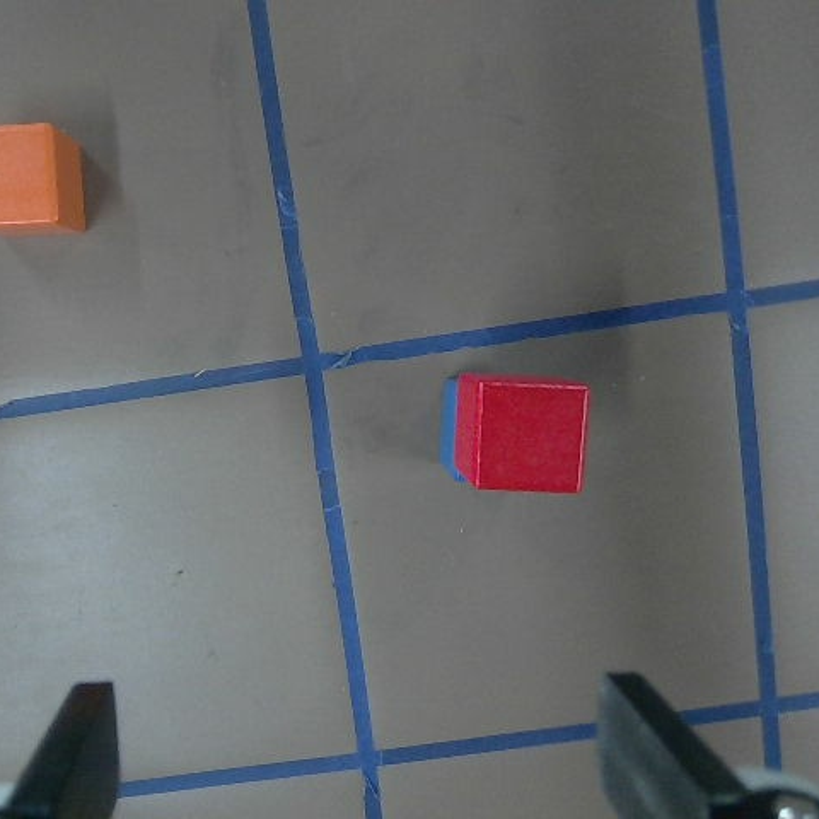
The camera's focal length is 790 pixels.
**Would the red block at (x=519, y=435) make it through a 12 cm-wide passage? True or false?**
True.

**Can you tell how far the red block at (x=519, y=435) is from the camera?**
Maybe 36.2 cm.

